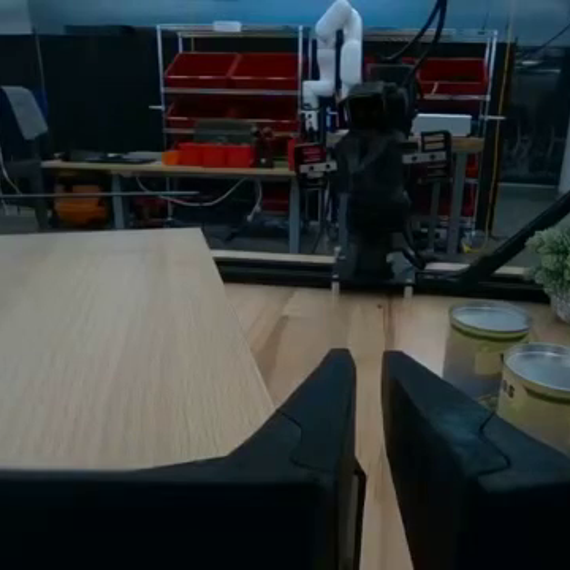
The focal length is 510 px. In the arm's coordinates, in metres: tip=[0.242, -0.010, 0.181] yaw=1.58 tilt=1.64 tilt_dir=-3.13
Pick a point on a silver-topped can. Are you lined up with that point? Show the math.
Silver-topped can: pixel (556, 380)
Where the gripper would land, going straight down: (359, 556)
Gap right in the picture ≈ 0.139 m
Gap up in the picture ≈ 0.197 m
Picture right, in the arm's axes = (cos(yaw), sin(yaw)) = (cos(1.58), sin(1.58)) = (-0.009, 1.000)
Picture up, in the arm's axes = (-sin(yaw), cos(yaw)) = (-1.000, -0.009)
Move = gap right × picture right + gap up × picture up = 0.139 × (-0.009, 1.000) + 0.197 × (-1.000, -0.009) = (-0.198, 0.137) m
Target = tip + move = (0.242, -0.010) + (-0.198, 0.137) = (0.044, 0.127) m
Distance to move = √((-0.198)² + 0.137²) = 0.241 m
Lined up (within 0.02 m)? 0.241 ≥ 0.02, so no
